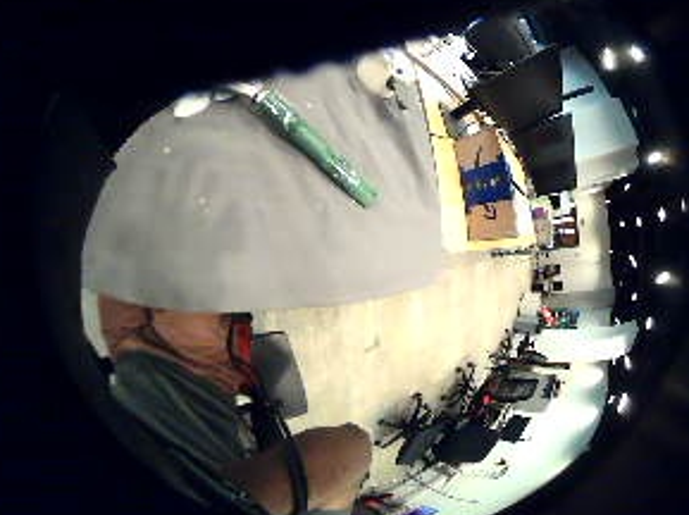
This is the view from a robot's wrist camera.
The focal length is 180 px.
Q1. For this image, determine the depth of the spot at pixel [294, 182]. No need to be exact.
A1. About 210 millimetres.

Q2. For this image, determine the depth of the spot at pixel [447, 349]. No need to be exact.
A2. About 1436 millimetres.

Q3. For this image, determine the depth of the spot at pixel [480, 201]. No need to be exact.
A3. About 433 millimetres.

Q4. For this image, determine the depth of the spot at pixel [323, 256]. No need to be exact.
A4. About 231 millimetres.

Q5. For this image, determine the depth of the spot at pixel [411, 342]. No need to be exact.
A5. About 1202 millimetres.

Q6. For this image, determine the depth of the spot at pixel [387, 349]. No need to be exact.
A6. About 1111 millimetres.

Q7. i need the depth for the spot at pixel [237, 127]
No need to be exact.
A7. It's roughly 168 millimetres from the lens.

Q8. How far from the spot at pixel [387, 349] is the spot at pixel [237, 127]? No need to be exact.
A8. Close to 1265 millimetres.

